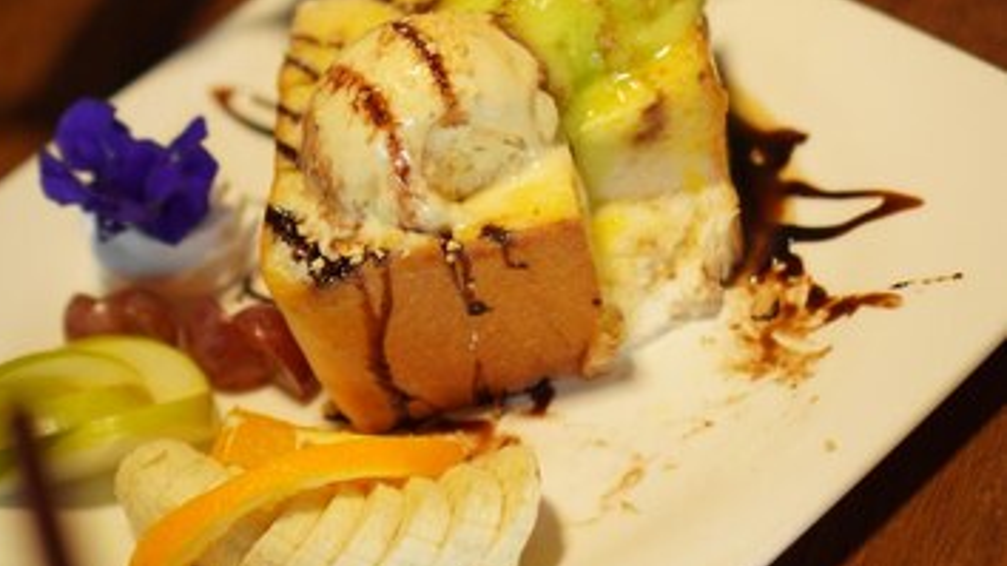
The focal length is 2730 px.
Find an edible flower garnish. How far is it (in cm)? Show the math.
Position in the image: (129, 174)
Edge pixels: (41, 152), (209, 200)
Size in pixels = sqrt((209 - 41)^2 + (200 - 152)^2) = 175 px
Physical size ≈ 4.1 cm
Distance from the camera = focal length * physical size / size in pixels = 2730 * 4.1 / 175 = 64.0 cm
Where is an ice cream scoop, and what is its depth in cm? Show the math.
Position in the image: (422, 123)
Edge pixels: (311, 186), (536, 61)
Size in pixels = sqrt((536 - 311)^2 + (186 - 61)^2) = 257 px
Physical size ≈ 5.4 cm
Distance from the camera = focal length * physical size / size in pixels = 2730 * 5.4 / 257 = 57.4 cm
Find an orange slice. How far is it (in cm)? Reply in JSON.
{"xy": [263, 493], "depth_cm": 54.4}
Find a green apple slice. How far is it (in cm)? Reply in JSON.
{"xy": [64, 410], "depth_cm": 58.8}
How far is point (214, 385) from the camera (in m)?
0.611
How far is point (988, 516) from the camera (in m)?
0.539
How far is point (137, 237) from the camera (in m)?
0.646
